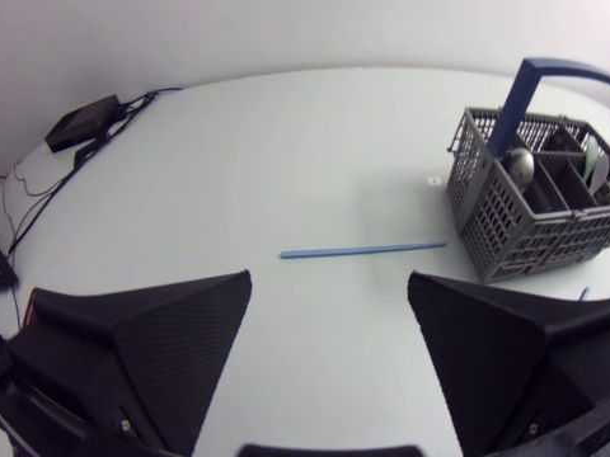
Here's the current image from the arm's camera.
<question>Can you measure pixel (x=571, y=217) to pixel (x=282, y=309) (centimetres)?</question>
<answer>About 27.8 centimeters</answer>
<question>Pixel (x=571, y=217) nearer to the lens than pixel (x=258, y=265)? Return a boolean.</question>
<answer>True</answer>
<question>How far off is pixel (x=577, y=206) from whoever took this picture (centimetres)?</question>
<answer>About 18.8 centimeters</answer>
